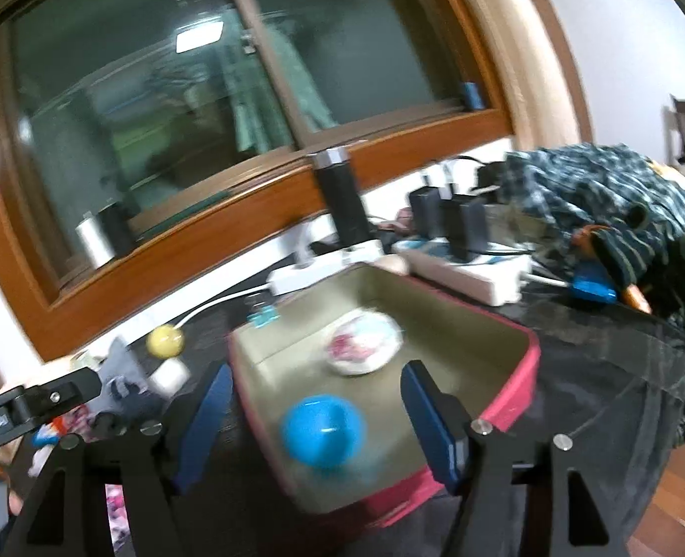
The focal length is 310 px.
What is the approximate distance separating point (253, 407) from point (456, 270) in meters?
0.250

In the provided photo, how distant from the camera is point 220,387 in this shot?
0.098m

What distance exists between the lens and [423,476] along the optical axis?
0.420ft

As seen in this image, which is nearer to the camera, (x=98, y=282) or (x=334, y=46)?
(x=98, y=282)

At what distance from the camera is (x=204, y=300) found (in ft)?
1.971

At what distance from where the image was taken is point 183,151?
0.747 meters

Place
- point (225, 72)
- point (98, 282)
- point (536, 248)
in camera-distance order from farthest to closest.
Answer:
1. point (225, 72)
2. point (98, 282)
3. point (536, 248)

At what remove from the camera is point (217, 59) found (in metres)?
0.712

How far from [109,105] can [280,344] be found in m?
0.904

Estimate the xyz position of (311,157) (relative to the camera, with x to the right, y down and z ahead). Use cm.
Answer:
(-4.7, -19.5, 46.2)

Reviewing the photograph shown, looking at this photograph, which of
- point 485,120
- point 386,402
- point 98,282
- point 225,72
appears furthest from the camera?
point 485,120

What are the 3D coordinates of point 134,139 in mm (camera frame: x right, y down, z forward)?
(-593, -414, 671)

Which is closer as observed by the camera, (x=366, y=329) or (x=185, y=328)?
(x=366, y=329)

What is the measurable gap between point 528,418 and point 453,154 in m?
0.846

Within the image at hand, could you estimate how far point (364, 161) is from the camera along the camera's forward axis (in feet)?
2.301

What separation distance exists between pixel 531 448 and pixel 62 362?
75.6cm

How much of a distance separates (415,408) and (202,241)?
57.8cm

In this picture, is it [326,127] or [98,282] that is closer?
[98,282]

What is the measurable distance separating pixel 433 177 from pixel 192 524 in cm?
90.0

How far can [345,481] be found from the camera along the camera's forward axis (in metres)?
0.181

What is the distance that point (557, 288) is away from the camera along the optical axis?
275 millimetres

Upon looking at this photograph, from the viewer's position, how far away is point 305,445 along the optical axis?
157 mm

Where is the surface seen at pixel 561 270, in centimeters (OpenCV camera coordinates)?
(29.1, -1.2, 32.8)
